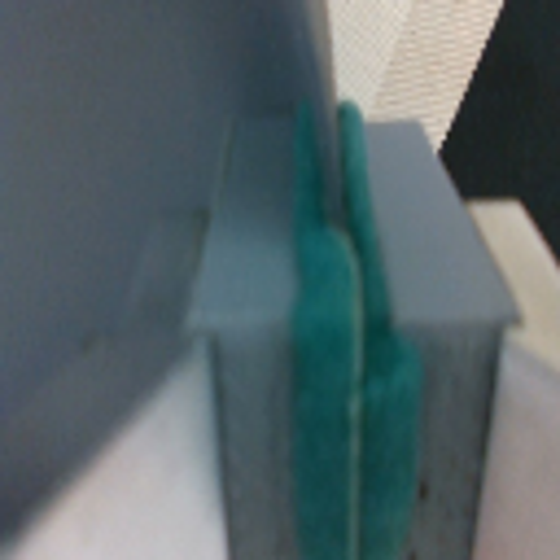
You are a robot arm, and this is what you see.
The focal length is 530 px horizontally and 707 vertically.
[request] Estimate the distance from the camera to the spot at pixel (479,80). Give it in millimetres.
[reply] 240
